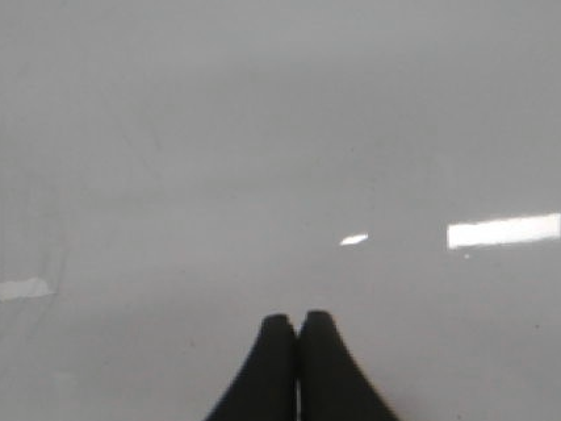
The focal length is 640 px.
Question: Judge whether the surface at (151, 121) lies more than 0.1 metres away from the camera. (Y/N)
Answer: Y

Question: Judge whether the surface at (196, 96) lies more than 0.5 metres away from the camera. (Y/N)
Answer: N

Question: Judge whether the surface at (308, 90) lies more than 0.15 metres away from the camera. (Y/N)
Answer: Y

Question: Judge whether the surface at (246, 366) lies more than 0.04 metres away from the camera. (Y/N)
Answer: Y

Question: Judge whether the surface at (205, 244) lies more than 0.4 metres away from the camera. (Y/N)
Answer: N

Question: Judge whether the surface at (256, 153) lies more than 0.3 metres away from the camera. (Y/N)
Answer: N

